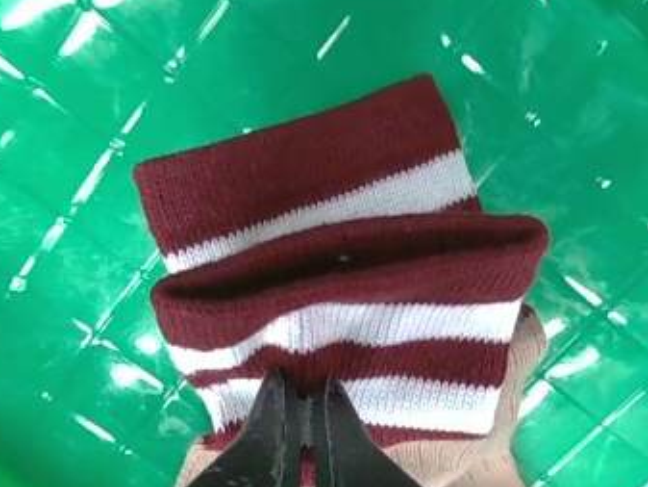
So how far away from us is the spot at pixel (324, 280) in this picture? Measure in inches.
5.2 in
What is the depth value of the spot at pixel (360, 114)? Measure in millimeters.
147 mm
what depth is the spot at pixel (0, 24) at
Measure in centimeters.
19.9 cm
